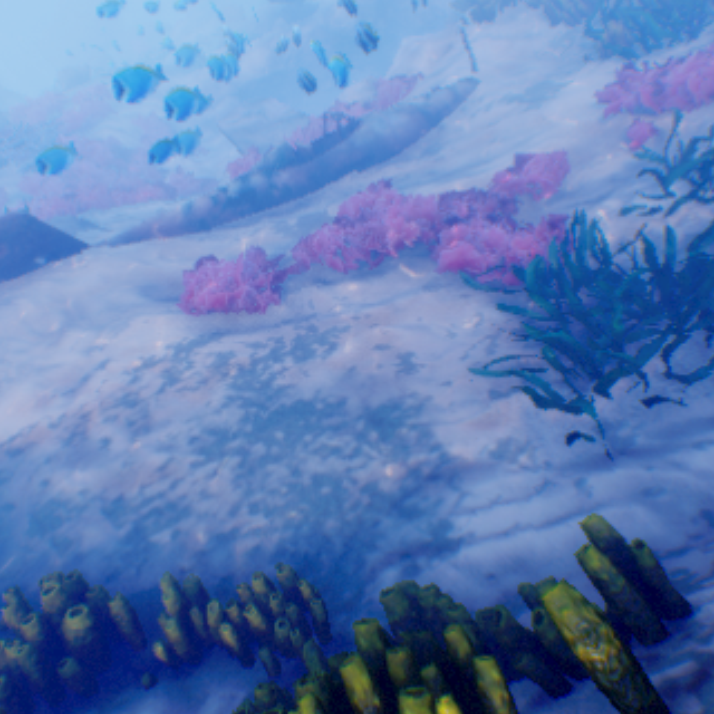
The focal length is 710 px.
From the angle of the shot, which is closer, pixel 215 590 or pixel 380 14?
pixel 215 590

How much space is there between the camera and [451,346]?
8157 millimetres

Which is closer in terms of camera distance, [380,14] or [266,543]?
[266,543]

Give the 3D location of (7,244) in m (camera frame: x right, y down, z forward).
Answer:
(-5.55, -1.80, 10.78)

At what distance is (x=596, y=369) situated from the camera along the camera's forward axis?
22.8ft

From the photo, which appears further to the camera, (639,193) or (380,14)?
(380,14)

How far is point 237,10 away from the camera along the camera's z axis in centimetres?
3250

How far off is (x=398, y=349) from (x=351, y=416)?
119cm

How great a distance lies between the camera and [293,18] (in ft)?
91.9

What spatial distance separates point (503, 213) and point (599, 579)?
252 inches

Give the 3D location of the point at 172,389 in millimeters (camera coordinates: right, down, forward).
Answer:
(-2220, 373, 8352)

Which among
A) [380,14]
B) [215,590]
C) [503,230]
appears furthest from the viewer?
[380,14]

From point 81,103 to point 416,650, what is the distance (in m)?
26.7

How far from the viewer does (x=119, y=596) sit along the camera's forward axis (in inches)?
217

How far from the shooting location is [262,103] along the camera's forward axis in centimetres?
1881

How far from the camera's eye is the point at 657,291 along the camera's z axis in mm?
7638

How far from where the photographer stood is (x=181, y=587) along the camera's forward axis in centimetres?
622

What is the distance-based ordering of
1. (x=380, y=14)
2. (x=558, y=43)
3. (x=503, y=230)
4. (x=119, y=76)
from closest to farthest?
1. (x=119, y=76)
2. (x=503, y=230)
3. (x=558, y=43)
4. (x=380, y=14)

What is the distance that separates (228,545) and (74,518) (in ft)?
5.99

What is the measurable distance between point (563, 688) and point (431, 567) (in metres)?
2.13

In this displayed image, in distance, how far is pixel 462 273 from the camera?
8720mm

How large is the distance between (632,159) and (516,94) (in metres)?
4.41

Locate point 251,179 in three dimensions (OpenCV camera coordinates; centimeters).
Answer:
(-196, -324, 1273)
